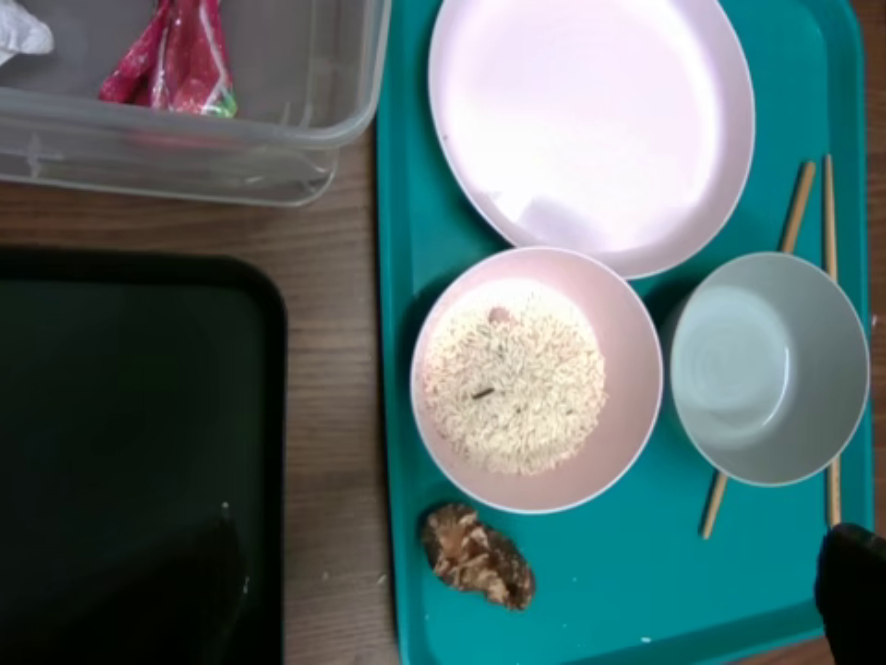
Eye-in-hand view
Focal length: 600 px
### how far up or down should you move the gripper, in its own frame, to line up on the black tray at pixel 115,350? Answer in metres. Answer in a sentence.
You'd move 0.044 m down.

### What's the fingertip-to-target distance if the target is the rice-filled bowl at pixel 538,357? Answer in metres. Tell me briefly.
Something like 0.205 m.

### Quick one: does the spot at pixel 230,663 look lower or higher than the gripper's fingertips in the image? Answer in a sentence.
In the image, the spot at pixel 230,663 appears lower than the gripper's fingertips.

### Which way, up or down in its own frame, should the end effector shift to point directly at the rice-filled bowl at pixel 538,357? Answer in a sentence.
It's down.

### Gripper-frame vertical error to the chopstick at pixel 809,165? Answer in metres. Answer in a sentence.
That's 0.002 m up, gripper frame.

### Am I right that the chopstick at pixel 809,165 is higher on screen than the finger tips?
Yes.

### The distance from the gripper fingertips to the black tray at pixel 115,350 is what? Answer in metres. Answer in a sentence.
I'd put it at 0.236 m.

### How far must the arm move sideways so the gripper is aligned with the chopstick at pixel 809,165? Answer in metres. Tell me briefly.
0.174 m to the right, approximately.

